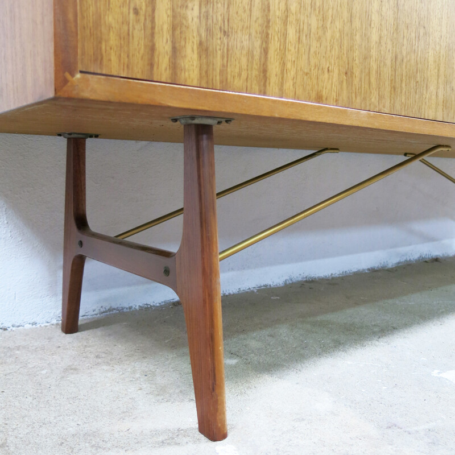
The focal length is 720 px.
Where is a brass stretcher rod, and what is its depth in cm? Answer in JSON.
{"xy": [327, 203], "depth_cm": 101.3}
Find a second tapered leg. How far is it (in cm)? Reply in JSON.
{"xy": [203, 281], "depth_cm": 80.7}
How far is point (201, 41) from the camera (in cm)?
72.7
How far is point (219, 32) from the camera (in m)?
0.738
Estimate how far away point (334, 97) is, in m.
0.843
